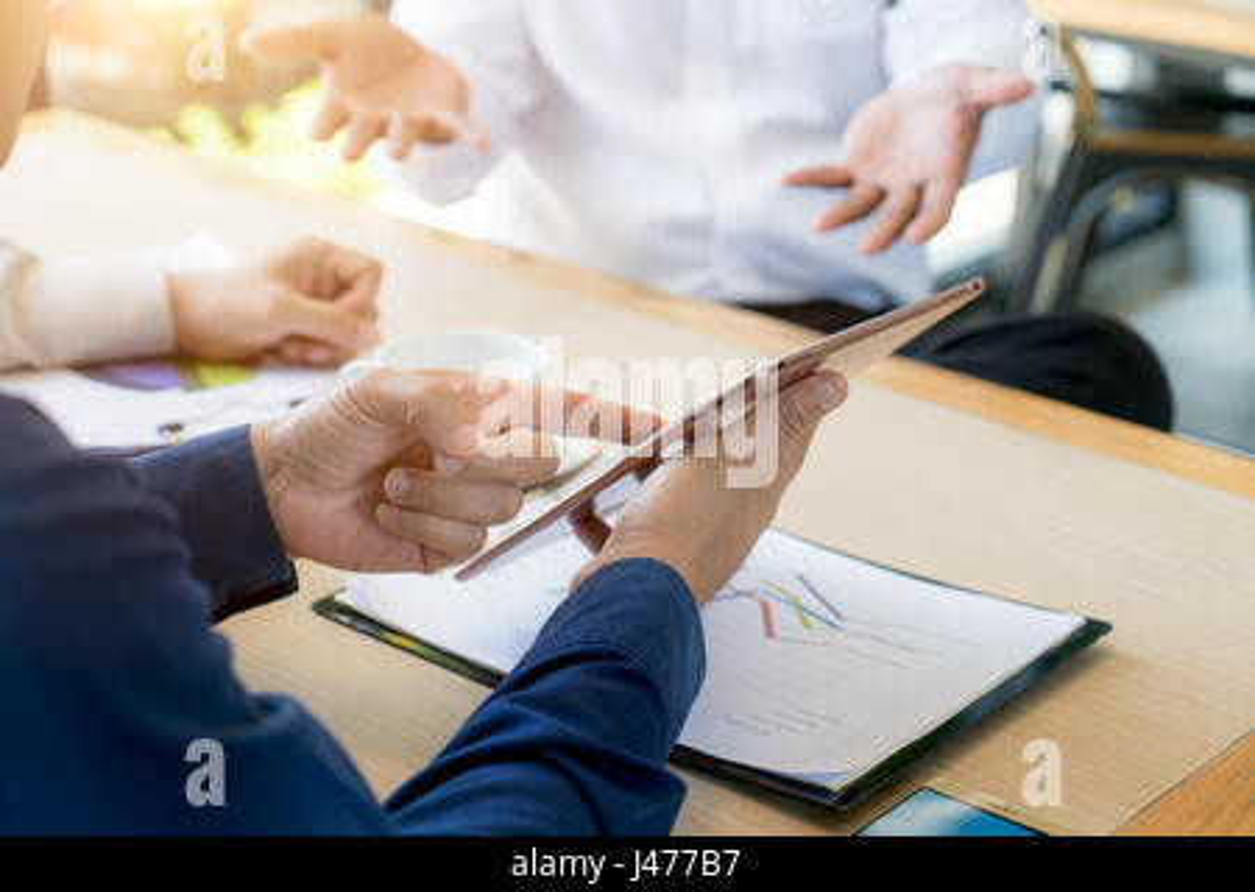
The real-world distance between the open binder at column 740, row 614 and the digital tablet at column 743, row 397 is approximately 121 mm.
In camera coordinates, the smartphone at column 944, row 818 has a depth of 799 mm.
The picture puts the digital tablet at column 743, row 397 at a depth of 835 mm.
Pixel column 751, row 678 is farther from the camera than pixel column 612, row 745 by 126 mm.
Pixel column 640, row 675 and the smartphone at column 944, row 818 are 121 mm apart.
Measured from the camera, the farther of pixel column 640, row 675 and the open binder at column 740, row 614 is the open binder at column 740, row 614.
